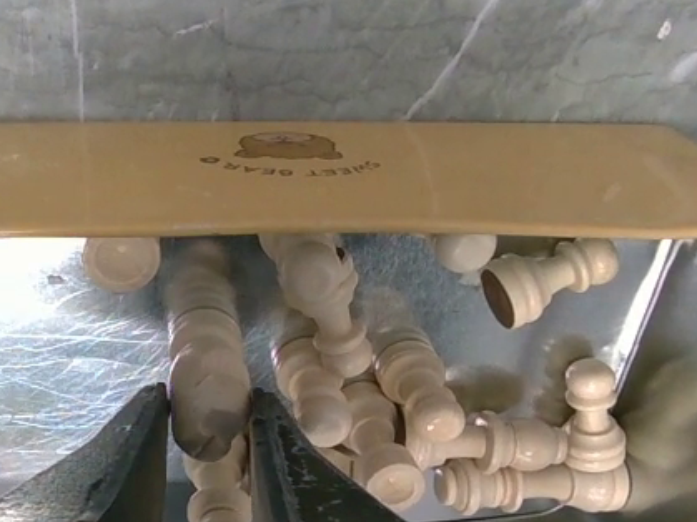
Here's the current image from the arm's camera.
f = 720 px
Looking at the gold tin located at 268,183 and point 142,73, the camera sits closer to the gold tin located at 268,183.
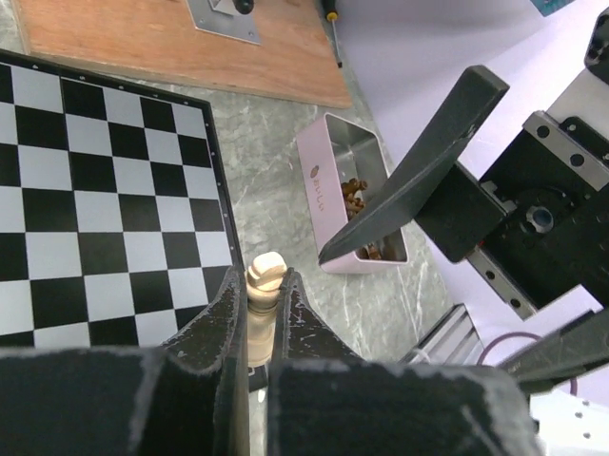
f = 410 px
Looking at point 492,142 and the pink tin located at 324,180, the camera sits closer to the pink tin located at 324,180.
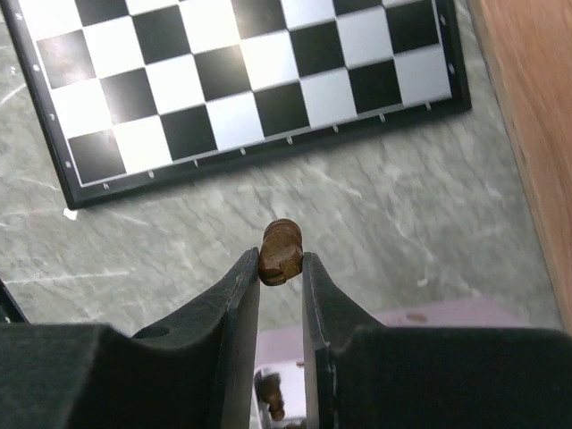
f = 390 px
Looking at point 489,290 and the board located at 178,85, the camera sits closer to the board located at 178,85.
